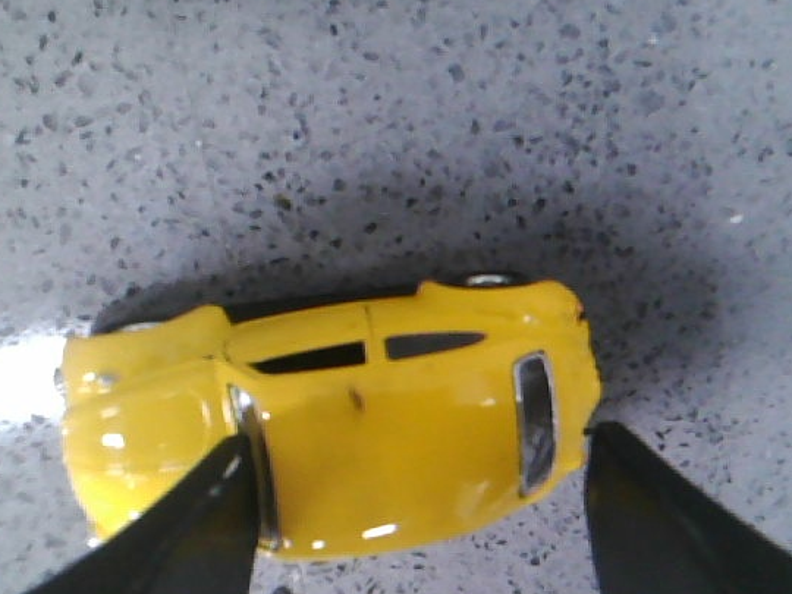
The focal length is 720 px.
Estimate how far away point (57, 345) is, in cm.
14.5
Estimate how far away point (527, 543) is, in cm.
16.9
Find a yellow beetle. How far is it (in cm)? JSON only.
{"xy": [407, 418], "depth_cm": 11.2}
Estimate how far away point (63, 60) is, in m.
0.14
